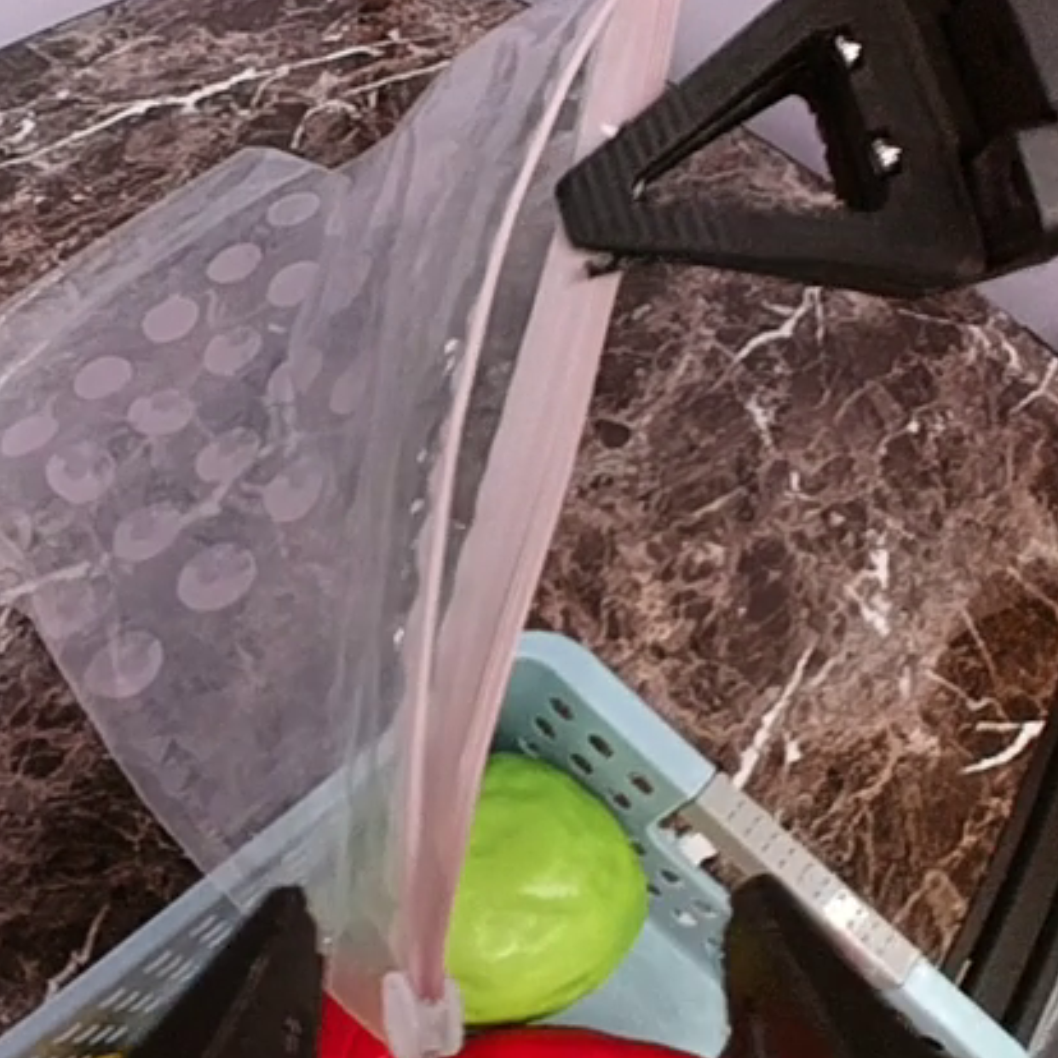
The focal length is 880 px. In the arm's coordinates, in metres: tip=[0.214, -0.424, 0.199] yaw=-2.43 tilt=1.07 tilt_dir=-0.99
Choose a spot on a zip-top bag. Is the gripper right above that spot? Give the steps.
Zip-top bag: pixel (198, 486)
Spot straight below the gripper: (441, 961)
Error right in the picture ≈ -0.083 m
Error up in the picture ≈ 0.172 m
Picture right, in the arm's axes = (cos(yaw), sin(yaw)) = (cos(-2.43), sin(-2.43)) = (-0.757, -0.653)
Picture up, in the arm's axes = (-sin(yaw), cos(yaw)) = (0.653, -0.757)
Move = error right × picture right + error up × picture up = -0.083 × (-0.757, -0.653) + 0.172 × (0.653, -0.757) = (0.175, -0.076) m
Goal = tip + move = (0.214, -0.424) + (0.175, -0.076) = (0.389, -0.500) m
Length of the move = √(0.175² + (-0.076)²) = 0.191 m
Lined up (within 0.02 m)? 0.191 ≥ 0.02, so no
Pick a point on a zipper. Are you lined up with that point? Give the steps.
Zipper: pixel (489, 640)
Spot straight below the gripper: (441, 961)
Error right in the picture ≈ 0.003 m
Error up in the picture ≈ 0.054 m
Picture right, in the arm's axes = (cos(yaw), sin(yaw)) = (cos(-2.43), sin(-2.43)) = (-0.757, -0.653)
Picture up, in the arm's axes = (-sin(yaw), cos(yaw)) = (0.653, -0.757)
Move = error right × picture right + error up × picture up = 0.003 × (-0.757, -0.653) + 0.054 × (0.653, -0.757) = (0.033, -0.043) m
Goal = tip + move = (0.214, -0.424) + (0.033, -0.043) = (0.247, -0.467) m
Length of the move = √(0.033² + (-0.043)²) = 0.054 m
Lined up (within 0.02 m)? 0.054 ≥ 0.02, so no
